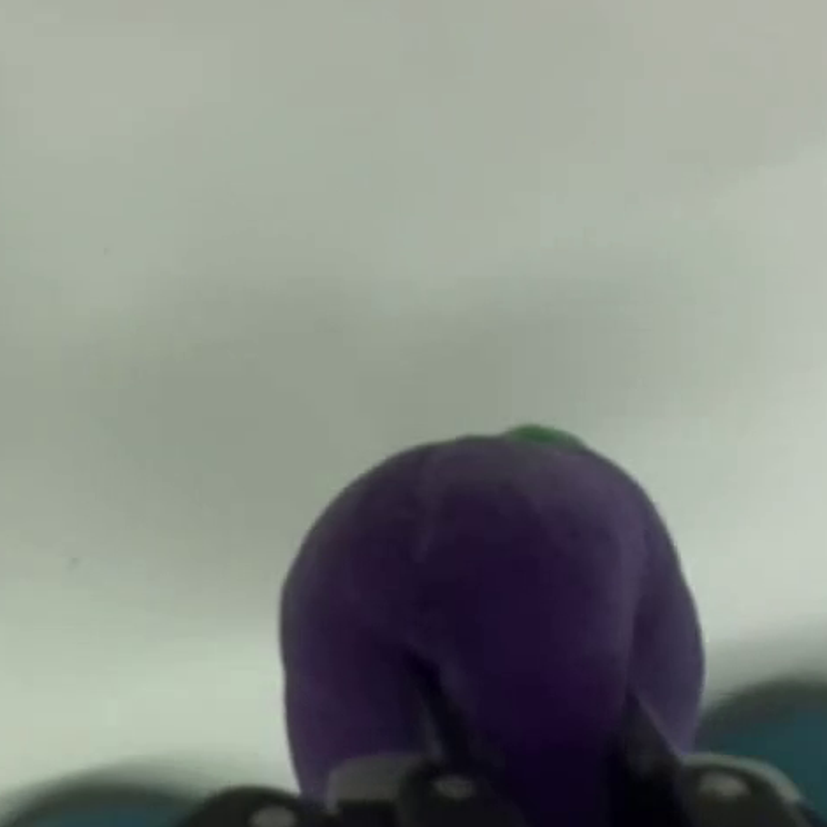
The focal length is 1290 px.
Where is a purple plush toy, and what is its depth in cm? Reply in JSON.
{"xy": [490, 569], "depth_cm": 14.9}
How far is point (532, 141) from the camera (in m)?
0.243
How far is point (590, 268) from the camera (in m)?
0.251
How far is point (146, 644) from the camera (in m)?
0.281
